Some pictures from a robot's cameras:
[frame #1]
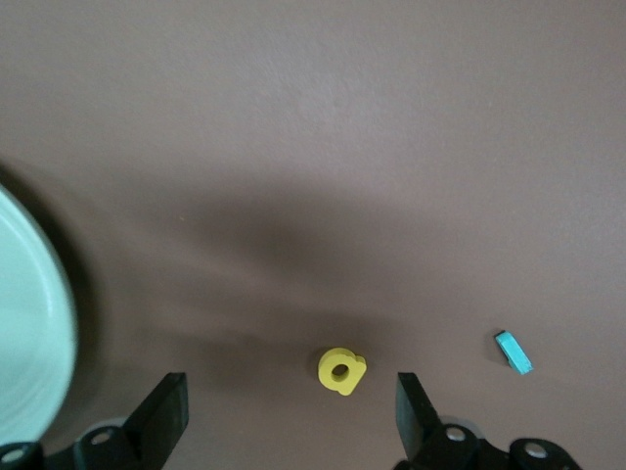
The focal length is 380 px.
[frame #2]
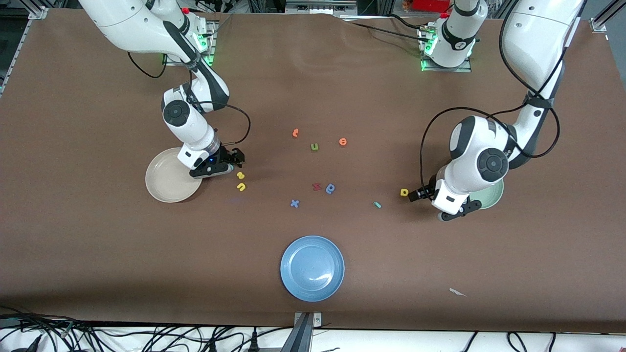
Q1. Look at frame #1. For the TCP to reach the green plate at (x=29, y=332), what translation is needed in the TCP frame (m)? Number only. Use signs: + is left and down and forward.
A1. (+0.146, -0.008, +0.041)

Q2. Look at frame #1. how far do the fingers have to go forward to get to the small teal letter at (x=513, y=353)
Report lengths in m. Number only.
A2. 0.057

